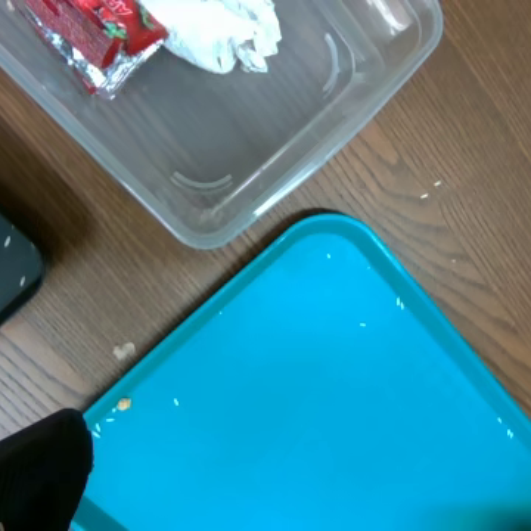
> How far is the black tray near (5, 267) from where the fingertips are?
About 28.6 cm from the black tray.
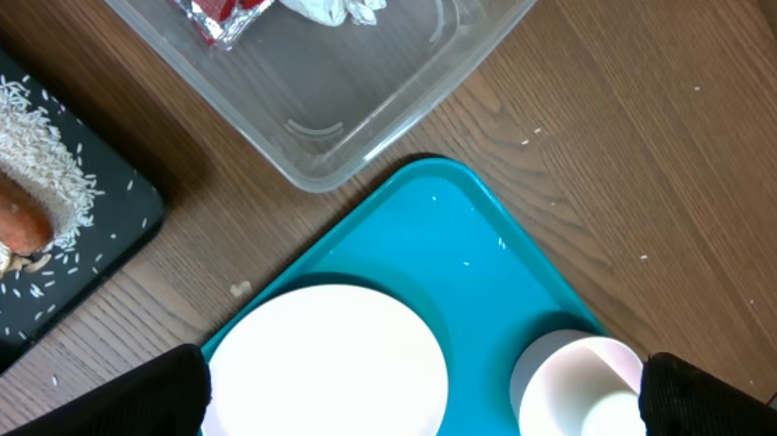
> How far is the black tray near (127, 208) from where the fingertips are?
About 28.6 cm from the black tray near (127, 208).
